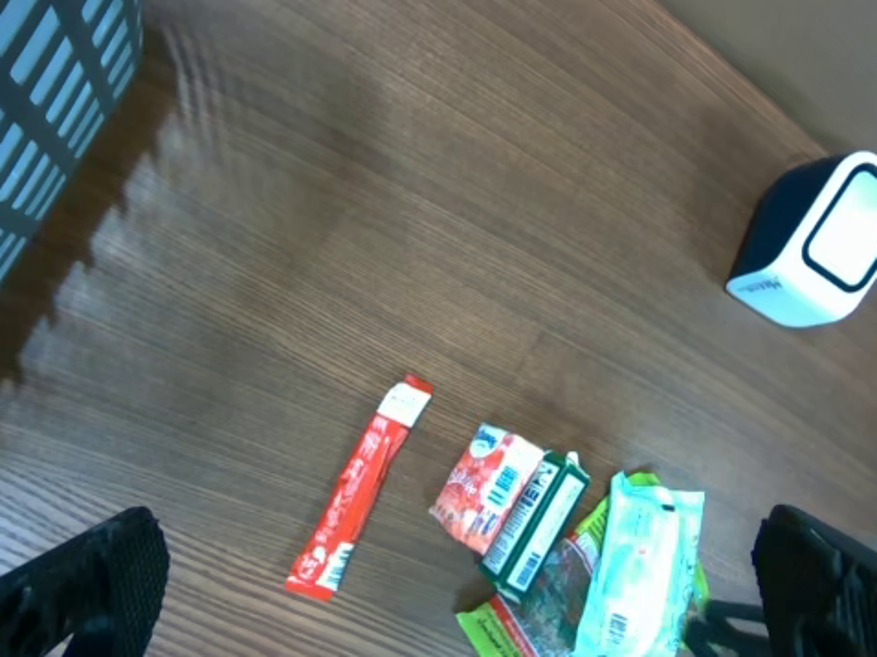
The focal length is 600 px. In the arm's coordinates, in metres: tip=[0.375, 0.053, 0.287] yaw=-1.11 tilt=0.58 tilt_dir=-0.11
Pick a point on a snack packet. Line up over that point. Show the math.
Snack packet: at (496, 465)
Where the gripper would land: (303, 390)
Offset right in the image: about 0.113 m
Offset up in the image: about -0.045 m
Image right, in the arm's axes = (cos(yaw), sin(yaw)) = (cos(-1.11), sin(-1.11)) = (0.445, -0.896)
Image up, in the arm's axes = (-sin(yaw), cos(yaw)) = (0.896, 0.445)
Move = offset right * image right + offset up * image up = 0.113 * (0.445, -0.896) + (-0.045) * (0.896, 0.445) = (0.010, -0.121) m
Target = tip + move = (0.375, 0.053) + (0.010, -0.121) = (0.385, -0.068) m
Distance to move = sqrt(0.010^2 + (-0.121)^2) = 0.121 m
Already lined up (within 0.02 m)? 0.121 >= 0.02, so no
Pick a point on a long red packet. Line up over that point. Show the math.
Long red packet: at (318, 571)
Where the gripper would land: (303, 390)
Offset right in the image: about 0.011 m
Offset up in the image: about -0.114 m
Image right, in the arm's axes = (cos(yaw), sin(yaw)) = (cos(-1.11), sin(-1.11)) = (0.445, -0.896)
Image up, in the arm's axes = (-sin(yaw), cos(yaw)) = (0.896, 0.445)
Move = offset right * image right + offset up * image up = 0.011 * (0.445, -0.896) + (-0.114) * (0.896, 0.445) = (-0.097, -0.061) m
Target = tip + move = (0.375, 0.053) + (-0.097, -0.061) = (0.278, -0.008) m
Distance to move = sqrt((-0.097)^2 + (-0.061)^2) = 0.115 m
Already lined up (within 0.02 m)? 0.115 >= 0.02, so no
